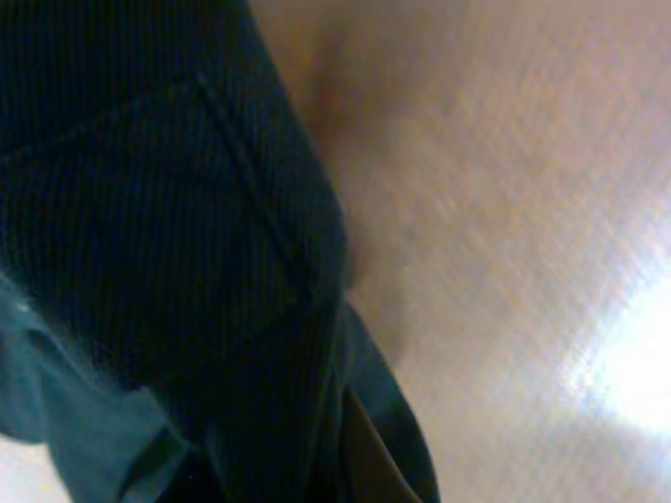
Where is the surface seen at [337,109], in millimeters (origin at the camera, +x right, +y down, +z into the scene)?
(0, -43, 154)

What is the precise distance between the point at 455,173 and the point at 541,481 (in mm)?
102

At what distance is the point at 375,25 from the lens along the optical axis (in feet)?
0.467

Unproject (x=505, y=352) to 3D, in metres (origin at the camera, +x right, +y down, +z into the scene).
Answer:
(0.051, 0.030, 0.158)

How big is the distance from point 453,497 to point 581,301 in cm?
8.5

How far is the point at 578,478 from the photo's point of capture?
162 millimetres

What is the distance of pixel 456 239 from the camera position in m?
0.153

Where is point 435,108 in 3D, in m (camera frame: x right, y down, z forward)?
(0.027, -0.040, 0.144)

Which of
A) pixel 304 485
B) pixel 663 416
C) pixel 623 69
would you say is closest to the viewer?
pixel 304 485

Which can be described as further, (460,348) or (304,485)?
(460,348)

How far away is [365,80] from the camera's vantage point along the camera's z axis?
14.8 cm

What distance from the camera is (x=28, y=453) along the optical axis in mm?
295

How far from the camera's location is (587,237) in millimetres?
140

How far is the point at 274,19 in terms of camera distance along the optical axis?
0.153 m

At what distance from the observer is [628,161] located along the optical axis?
131 millimetres

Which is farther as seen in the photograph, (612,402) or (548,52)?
(612,402)

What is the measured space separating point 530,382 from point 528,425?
0.015 metres

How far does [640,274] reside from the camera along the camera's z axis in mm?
137

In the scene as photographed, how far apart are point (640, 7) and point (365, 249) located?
0.304 feet

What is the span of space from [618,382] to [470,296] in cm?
4.5

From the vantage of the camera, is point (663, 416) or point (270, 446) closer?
point (270, 446)

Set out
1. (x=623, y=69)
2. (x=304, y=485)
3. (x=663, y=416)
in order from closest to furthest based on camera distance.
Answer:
(x=304, y=485)
(x=623, y=69)
(x=663, y=416)
